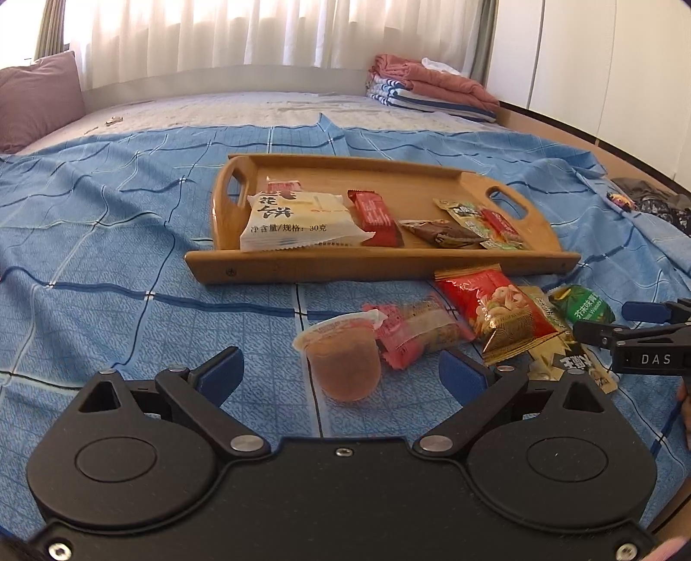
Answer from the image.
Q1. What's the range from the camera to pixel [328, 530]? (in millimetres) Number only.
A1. 38

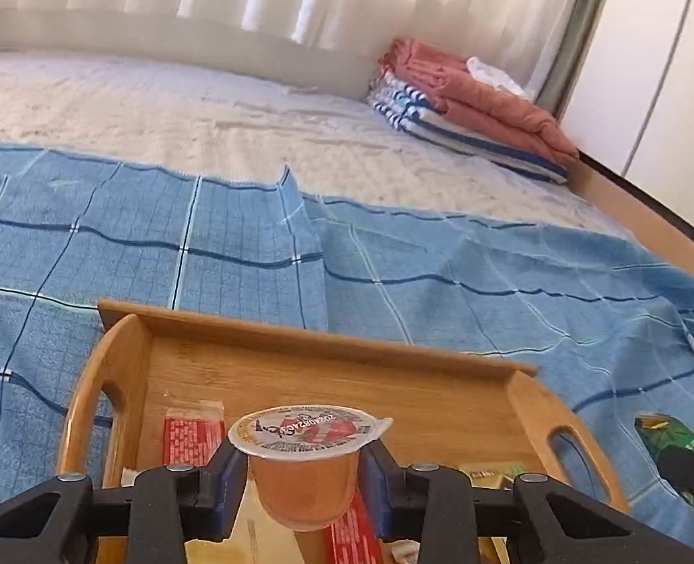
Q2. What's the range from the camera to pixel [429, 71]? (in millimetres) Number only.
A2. 1260

